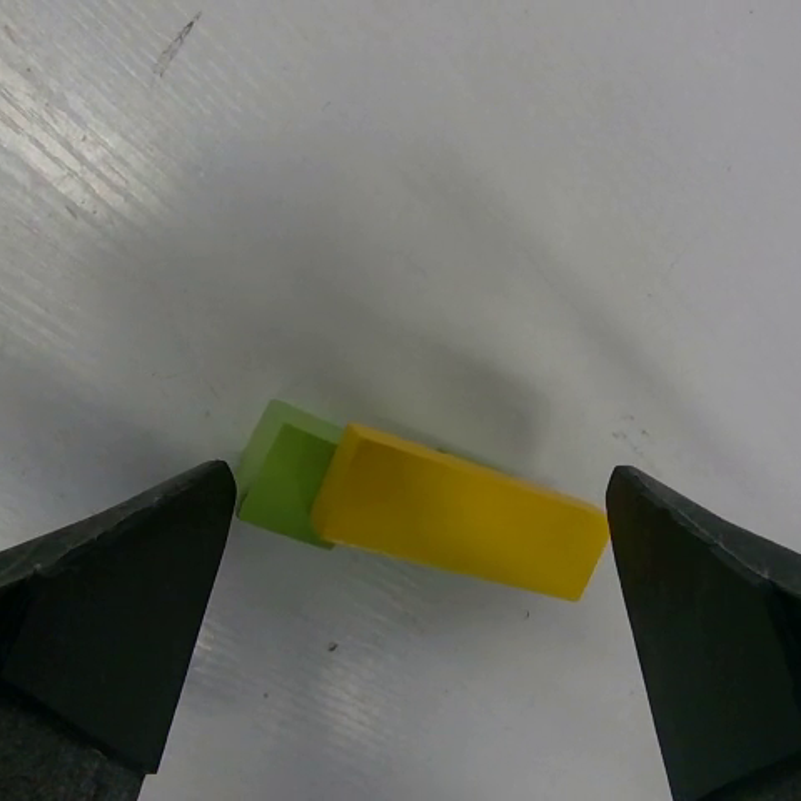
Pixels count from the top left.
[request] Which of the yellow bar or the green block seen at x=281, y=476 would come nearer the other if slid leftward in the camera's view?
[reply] The yellow bar
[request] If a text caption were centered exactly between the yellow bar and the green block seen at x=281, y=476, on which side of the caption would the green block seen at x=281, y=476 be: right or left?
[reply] Left
